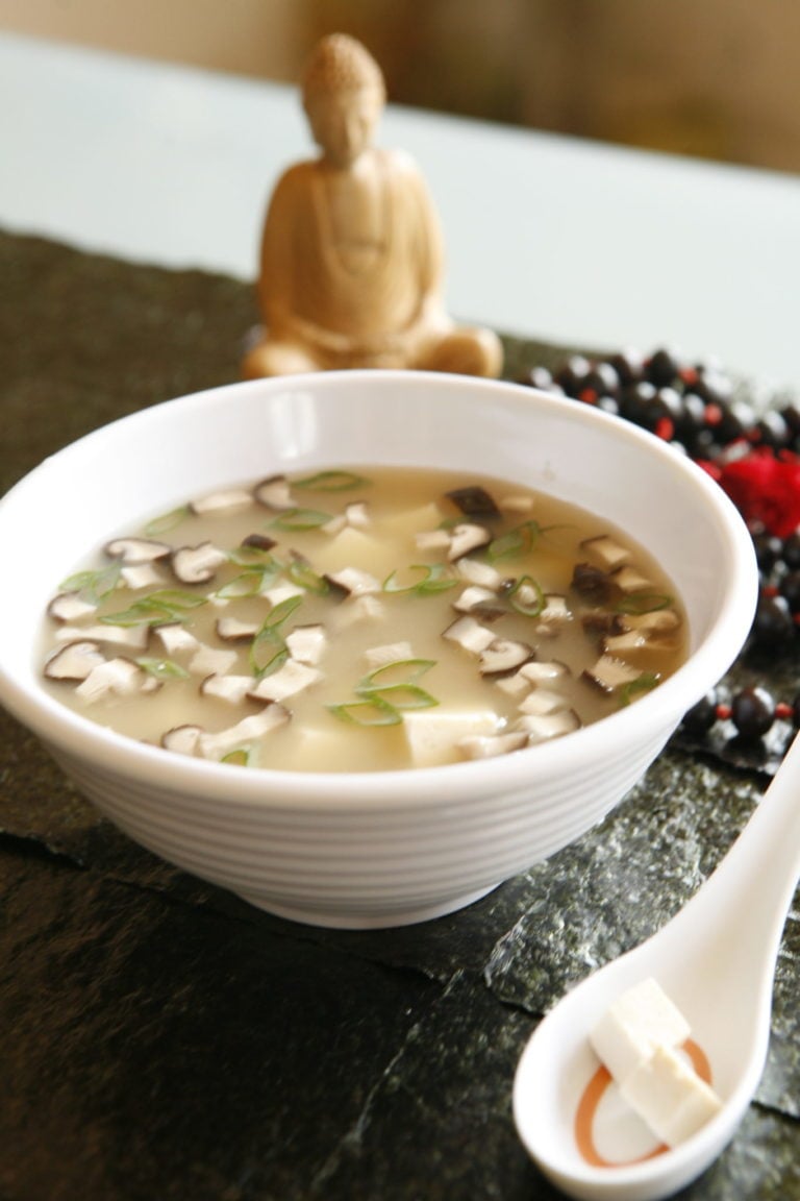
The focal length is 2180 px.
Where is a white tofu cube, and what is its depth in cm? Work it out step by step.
Location: (670, 1096)
Edges: (639, 1063), (699, 1128)
Span in pixels = √((699 - 639)² + (1128 - 1063)²) = 88 px
Physical span ≈ 1.3 cm
Depth = focal length · physical span / span in pixels = 2180 · 1.3 / 88 = 32.2 cm
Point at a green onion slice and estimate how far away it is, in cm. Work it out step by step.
Location: (156, 609)
Edges: (102, 621), (205, 597)
Span in pixels = √((205 - 102)² + (621 - 597)²) = 106 px
Physical span ≈ 1.9 cm
Depth = focal length · physical span / span in pixels = 2180 · 1.9 / 106 = 39.1 cm
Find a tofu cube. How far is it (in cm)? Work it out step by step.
Location: (636, 1028)
Edges: (601, 1059), (671, 1001)
Span in pixels = √((671 - 601)² + (1059 - 1001)²) = 91 px
Physical span ≈ 1.4 cm
Depth = focal length · physical span / span in pixels = 2180 · 1.4 / 91 = 33.5 cm
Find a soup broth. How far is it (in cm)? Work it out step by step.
Location: (365, 621)
Edges: (48, 635), (681, 611)
Span in pixels = √((681 - 48)² + (635 - 611)²) = 633 px
Physical span ≈ 11.4 cm
Depth = focal length · physical span / span in pixels = 2180 · 11.4 / 633 = 39.3 cm
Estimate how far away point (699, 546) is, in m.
0.386
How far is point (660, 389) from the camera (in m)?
0.536
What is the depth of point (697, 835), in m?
0.405
